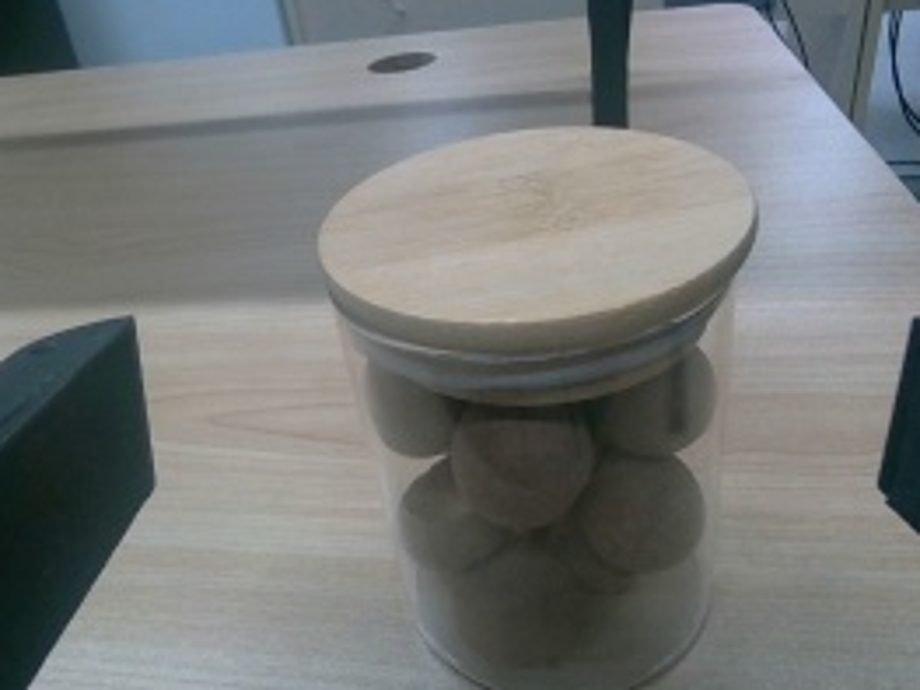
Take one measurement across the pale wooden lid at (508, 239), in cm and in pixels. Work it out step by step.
Actual size ≈ 7.2 cm
Edges: (320, 239), (750, 239)
Apparent size = 750 - 320 = 430 px
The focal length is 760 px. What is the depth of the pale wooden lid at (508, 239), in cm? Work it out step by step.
Distance from the camera = focal length * actual size / apparent size = 760 * 7.2 / 430 = 12.7 cm
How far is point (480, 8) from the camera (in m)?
1.57
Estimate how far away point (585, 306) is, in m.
0.11
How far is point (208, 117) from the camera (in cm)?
46.8
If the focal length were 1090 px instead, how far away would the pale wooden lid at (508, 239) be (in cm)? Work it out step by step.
Distance from the camera = focal length * actual size / apparent size = 1090 * 7.2 / 430 = 18.3 cm
